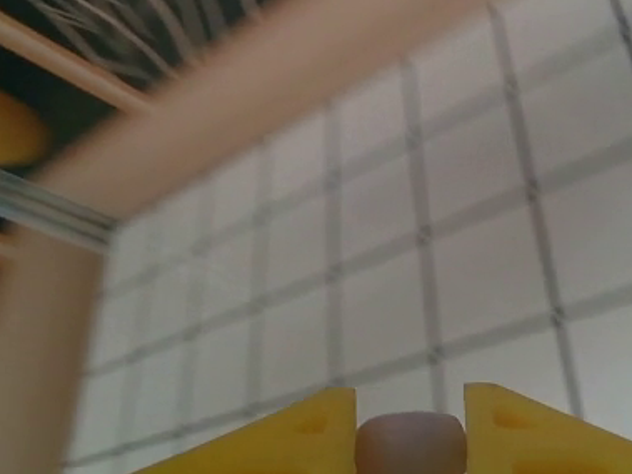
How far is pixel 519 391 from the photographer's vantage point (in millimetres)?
429

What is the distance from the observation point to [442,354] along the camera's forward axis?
0.483 metres

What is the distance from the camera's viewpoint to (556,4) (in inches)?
20.45

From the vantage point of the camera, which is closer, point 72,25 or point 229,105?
point 72,25

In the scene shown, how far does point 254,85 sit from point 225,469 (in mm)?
677

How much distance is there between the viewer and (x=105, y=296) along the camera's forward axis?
0.883m

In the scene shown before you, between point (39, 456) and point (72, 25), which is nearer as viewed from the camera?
point (72, 25)

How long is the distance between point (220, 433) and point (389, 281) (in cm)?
21.8

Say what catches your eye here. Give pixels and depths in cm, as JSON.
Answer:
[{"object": "pale stemmed earbud", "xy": [406, 449], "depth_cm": 9.4}]

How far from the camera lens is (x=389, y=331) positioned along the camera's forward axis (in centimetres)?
52.7

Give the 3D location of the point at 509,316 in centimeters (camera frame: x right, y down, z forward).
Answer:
(13.6, 5.5, 45.4)

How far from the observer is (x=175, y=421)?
2.242ft

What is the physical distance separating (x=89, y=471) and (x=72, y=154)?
14.53 inches

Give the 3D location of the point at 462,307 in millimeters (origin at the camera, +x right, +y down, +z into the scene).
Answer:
(109, 52, 484)

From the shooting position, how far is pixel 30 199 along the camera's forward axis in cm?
91.5

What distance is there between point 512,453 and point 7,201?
92.9 centimetres

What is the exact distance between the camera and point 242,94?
29.02 inches

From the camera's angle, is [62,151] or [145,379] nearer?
[145,379]
